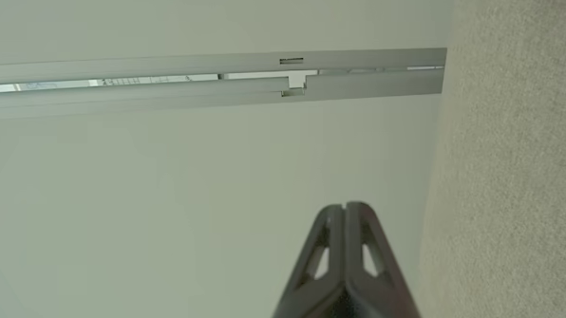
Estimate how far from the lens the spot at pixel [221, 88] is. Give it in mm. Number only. 685
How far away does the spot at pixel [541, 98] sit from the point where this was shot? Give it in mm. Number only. 221
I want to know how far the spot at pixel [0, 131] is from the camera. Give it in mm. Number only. 727
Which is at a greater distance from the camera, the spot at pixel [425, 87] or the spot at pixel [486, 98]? spot at pixel [425, 87]
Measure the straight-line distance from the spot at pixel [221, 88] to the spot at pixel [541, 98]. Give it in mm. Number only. 516
